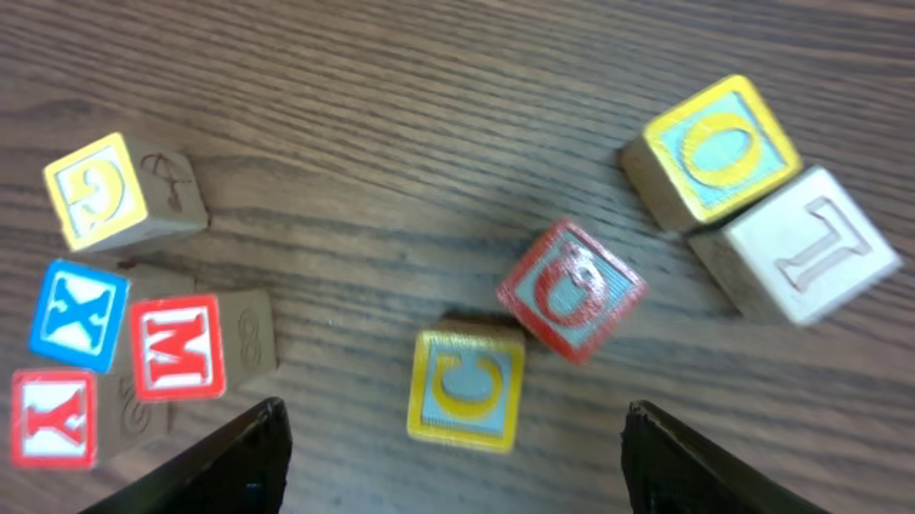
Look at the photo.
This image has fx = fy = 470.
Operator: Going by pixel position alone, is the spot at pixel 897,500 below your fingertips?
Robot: yes
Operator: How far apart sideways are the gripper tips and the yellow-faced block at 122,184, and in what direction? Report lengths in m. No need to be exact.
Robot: left by 0.10 m
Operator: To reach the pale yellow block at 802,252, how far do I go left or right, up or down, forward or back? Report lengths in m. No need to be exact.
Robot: right by 0.09 m, then up by 0.02 m, then forward by 0.03 m
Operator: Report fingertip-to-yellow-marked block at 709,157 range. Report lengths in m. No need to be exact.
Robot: 0.09 m
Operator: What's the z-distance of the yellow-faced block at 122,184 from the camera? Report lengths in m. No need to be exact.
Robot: 0.14 m
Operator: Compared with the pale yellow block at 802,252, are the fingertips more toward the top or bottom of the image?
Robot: bottom
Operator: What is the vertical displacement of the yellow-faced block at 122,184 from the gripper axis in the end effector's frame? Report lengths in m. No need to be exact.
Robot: up by 0.03 m
